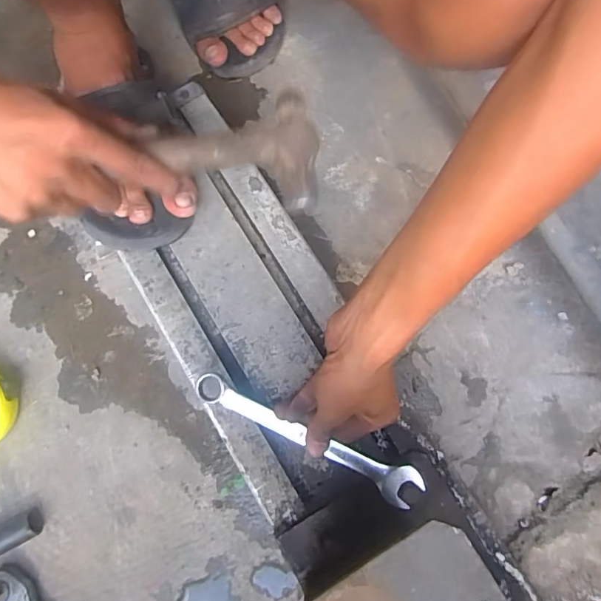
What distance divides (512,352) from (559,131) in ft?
1.003

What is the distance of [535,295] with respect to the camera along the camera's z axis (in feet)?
1.574

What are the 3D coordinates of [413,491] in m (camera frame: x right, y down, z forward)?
(0.091, 0.154, 0.385)

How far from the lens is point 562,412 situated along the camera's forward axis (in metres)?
0.453

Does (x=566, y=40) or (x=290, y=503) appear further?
(x=290, y=503)

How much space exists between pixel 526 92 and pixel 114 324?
0.426m

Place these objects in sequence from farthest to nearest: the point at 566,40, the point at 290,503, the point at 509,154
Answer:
the point at 290,503 → the point at 509,154 → the point at 566,40

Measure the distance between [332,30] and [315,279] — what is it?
329 mm

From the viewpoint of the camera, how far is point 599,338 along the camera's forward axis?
46.5 centimetres

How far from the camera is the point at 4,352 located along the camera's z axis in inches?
19.44

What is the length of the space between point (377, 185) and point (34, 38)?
45.7 cm

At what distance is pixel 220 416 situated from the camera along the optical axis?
420 mm

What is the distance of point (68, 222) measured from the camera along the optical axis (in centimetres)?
52.5

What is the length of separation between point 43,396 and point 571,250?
20.11 inches

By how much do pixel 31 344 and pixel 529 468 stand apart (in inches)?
19.80

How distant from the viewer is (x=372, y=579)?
0.179 m

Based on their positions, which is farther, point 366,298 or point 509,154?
point 366,298

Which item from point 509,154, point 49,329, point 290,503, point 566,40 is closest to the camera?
point 566,40

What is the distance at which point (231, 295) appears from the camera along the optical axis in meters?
0.447

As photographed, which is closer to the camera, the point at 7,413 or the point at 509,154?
the point at 509,154

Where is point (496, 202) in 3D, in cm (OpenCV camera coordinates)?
(9.7, -4.8, 23.8)

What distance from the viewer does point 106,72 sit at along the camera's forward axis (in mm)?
414

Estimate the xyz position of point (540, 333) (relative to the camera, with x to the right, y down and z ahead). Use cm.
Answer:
(23.8, 3.2, 47.2)
